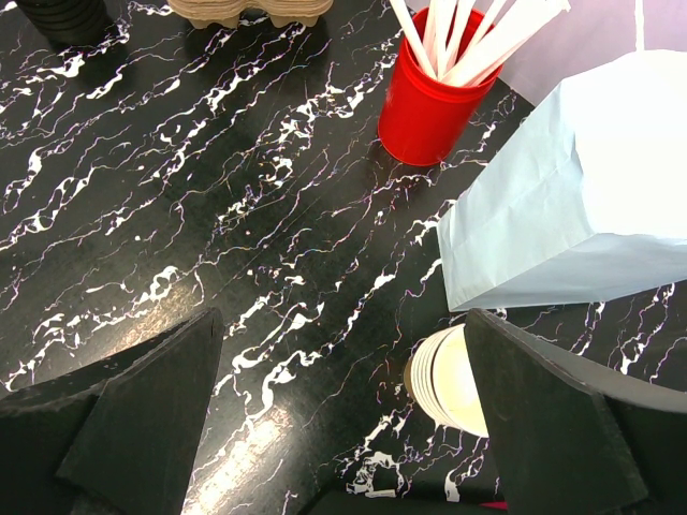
How far off is the nested cups located at (451, 381) from whoever took this picture (cm)?
32.4 cm.

How far off is the surface at (244, 180) from whoever took this picture (cm)?
51.8 cm.

Okay, the surface at (214, 338) versus the surface at (484, 133): which one's closer to the camera?
The surface at (214, 338).

The surface at (645, 387) further away than the surface at (69, 322)?
No.

From the nested cups located at (451, 381), how far is the surface at (429, 329) (cm)?
16.8 cm.

What's the depth to the surface at (429, 329) (cm)?
49.1 cm.

What's the length of the vector from the surface at (214, 338) to the surface at (244, 180) (cm)?
40.7 cm.

Could you estimate how far the surface at (429, 440) is from the camera (cm)?
45.7 cm.

